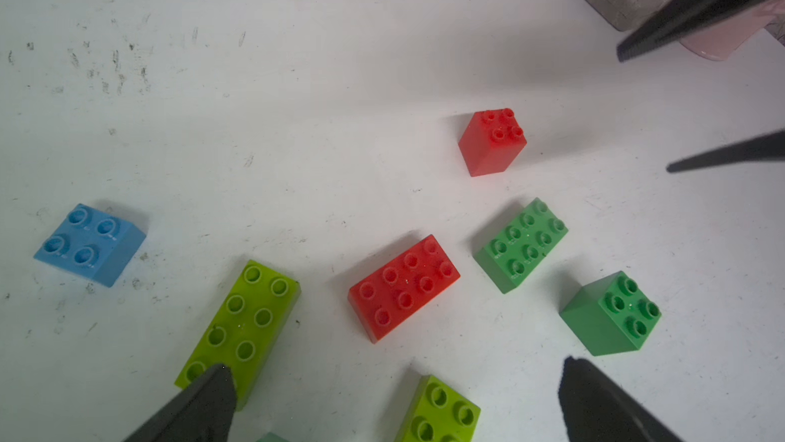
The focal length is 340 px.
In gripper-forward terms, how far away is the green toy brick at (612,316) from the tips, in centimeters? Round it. 8 cm ahead.
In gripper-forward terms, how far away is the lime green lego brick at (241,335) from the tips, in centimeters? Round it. 6 cm ahead.
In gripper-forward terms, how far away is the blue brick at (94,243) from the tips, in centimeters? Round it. 9 cm ahead.
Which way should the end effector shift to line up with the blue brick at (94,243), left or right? My answer: left.
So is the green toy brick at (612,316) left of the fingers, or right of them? Hmm, right.
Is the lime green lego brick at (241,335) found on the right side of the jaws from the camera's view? no
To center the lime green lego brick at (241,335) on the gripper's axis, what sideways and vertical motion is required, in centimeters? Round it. Shift 8 cm left and 5 cm down.
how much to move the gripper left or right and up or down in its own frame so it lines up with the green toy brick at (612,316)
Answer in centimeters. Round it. Move 12 cm right and 6 cm down.
